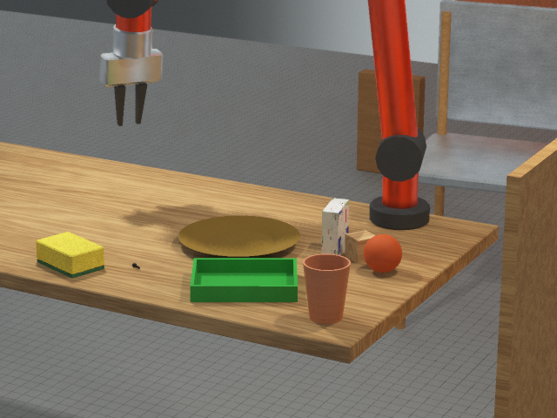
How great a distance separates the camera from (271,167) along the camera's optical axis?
579.6 centimetres

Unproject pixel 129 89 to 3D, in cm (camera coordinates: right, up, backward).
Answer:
(-65.6, 52.6, -689.2)

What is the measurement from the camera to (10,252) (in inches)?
110.03

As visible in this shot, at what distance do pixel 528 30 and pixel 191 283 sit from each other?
208.0 centimetres

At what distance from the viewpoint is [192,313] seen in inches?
99.80

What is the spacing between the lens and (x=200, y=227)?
2.887 meters

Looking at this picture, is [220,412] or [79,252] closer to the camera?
[79,252]

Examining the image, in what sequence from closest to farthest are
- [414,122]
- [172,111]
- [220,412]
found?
[414,122], [220,412], [172,111]

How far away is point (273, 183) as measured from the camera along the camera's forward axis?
5.617 m

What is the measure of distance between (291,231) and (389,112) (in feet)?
0.926

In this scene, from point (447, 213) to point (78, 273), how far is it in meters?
2.775

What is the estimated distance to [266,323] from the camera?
8.181 ft

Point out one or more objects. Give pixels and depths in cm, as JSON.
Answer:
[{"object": "cup", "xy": [326, 286], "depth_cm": 246.3}, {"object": "plate", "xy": [238, 236], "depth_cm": 287.0}]

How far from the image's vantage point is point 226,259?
269.0 cm

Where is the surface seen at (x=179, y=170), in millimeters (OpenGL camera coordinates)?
(-363, 142, -5761)

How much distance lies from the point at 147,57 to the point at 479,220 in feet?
8.177

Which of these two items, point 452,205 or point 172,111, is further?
point 172,111

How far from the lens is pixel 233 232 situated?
2892 millimetres
